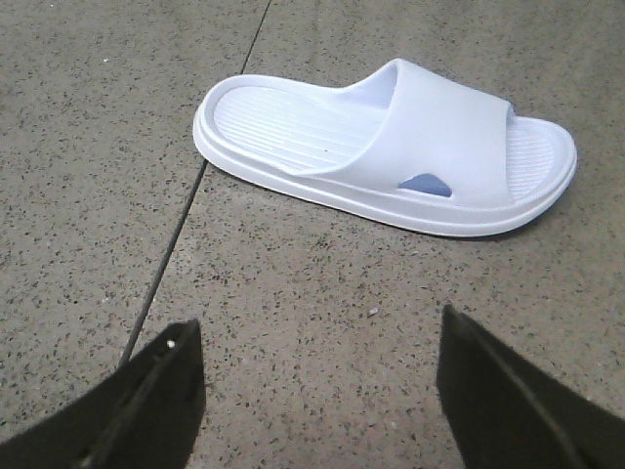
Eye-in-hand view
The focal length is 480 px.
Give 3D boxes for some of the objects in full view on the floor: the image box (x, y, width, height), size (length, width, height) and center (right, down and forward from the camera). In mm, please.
- white slide sandal: [193, 59, 383, 177], [233, 95, 60], [42, -61, 302] mm

